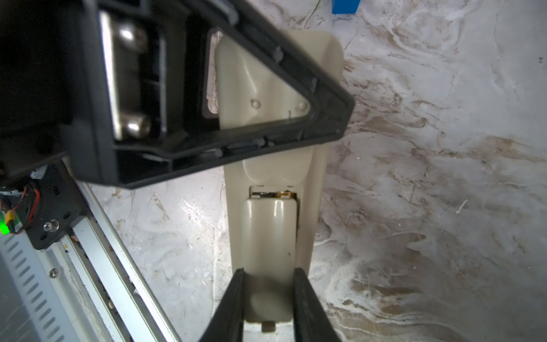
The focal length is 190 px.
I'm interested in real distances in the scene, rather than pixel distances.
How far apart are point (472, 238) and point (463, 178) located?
0.185ft

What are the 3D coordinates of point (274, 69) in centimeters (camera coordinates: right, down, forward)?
(0.2, -2.8, 5.8)

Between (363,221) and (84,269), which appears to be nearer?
(363,221)

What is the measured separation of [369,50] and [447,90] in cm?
9.7

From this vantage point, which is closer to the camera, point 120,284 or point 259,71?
point 259,71

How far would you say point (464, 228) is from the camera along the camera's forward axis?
0.637ft

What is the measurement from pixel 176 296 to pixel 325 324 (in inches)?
8.24

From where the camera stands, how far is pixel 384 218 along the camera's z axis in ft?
0.665

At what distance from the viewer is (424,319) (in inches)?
7.30

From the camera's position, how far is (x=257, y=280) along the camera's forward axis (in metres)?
0.084

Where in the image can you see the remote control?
(313, 207)

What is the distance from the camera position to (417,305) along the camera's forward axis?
0.616 ft

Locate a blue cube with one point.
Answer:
[345,6]

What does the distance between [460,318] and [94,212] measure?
41.0 cm

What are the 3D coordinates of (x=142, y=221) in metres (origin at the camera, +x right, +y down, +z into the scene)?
(-0.150, 0.059, 0.228)

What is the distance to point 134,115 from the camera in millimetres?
52

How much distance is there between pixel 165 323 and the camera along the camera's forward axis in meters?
0.209

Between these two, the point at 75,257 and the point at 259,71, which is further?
the point at 75,257

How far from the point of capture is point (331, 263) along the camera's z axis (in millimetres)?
201
